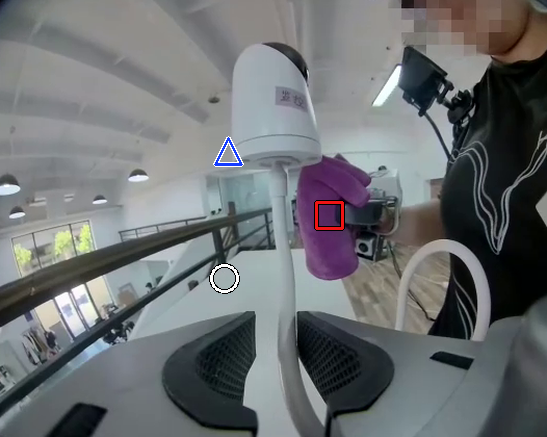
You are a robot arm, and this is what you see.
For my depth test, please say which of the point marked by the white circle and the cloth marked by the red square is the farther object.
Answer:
the point marked by the white circle
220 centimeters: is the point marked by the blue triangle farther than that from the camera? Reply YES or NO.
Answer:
YES
